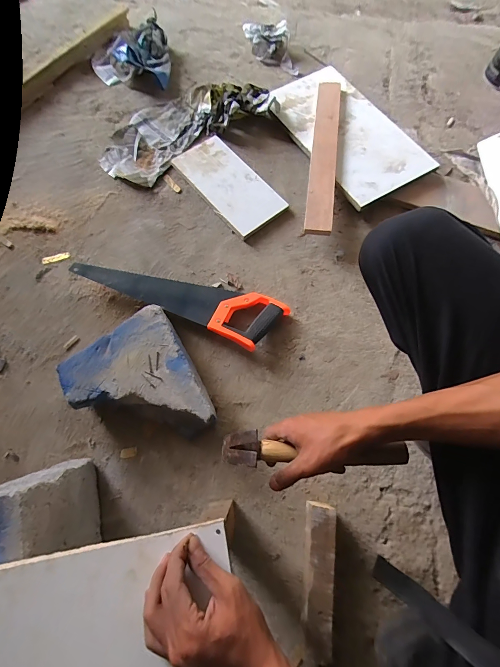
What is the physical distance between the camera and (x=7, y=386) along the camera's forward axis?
0.609m

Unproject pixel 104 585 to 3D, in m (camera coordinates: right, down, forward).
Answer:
(-0.150, 0.260, 0.332)

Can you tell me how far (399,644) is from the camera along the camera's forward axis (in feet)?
1.502

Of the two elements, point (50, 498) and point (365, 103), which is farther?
point (365, 103)

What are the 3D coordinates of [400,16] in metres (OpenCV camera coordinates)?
(0.476, -1.003, 1.016)

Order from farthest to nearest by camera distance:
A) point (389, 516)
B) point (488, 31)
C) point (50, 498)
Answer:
point (488, 31) > point (389, 516) > point (50, 498)

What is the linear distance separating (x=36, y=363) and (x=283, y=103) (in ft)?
2.699

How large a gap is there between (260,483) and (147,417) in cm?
23.6

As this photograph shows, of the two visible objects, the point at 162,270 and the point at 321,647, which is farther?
the point at 162,270

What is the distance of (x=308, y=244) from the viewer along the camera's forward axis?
27.98 inches

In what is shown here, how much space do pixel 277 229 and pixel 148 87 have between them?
0.528 m

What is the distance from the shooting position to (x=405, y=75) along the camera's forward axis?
0.891 m

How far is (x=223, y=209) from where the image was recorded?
718mm

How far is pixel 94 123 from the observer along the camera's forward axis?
807mm

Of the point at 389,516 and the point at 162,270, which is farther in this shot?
the point at 162,270

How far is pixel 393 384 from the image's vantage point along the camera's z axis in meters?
0.616

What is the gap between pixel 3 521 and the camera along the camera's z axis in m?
0.358

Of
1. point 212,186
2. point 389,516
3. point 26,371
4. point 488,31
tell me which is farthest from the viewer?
point 488,31

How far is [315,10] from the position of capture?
0.938 metres

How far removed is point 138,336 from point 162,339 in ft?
0.141

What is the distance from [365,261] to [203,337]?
1.142ft

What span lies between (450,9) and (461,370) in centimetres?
135.8

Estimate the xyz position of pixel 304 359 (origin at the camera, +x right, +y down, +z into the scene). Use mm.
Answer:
(106, 52, 631)
